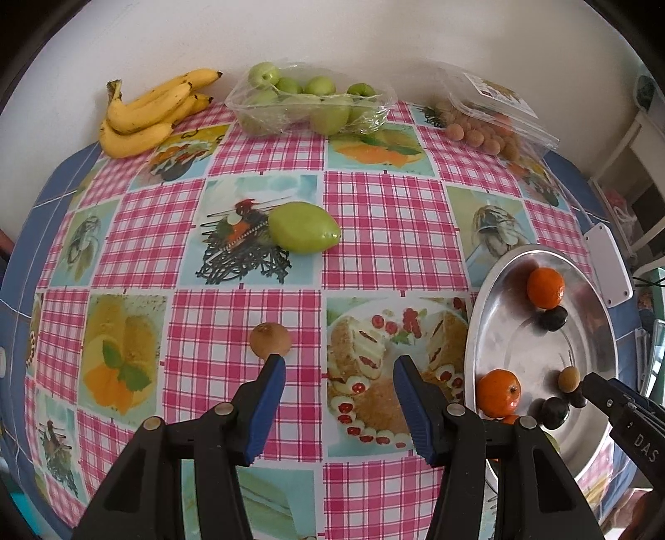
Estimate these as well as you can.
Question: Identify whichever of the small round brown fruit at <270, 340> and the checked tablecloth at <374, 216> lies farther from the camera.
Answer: checked tablecloth

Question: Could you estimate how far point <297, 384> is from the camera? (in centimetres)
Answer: 16.6

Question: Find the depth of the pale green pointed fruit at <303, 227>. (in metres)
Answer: 0.174

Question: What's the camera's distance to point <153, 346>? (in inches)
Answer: 6.5

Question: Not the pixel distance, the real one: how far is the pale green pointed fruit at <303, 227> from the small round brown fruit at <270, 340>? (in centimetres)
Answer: 8.0

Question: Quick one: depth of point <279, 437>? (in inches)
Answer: 5.9

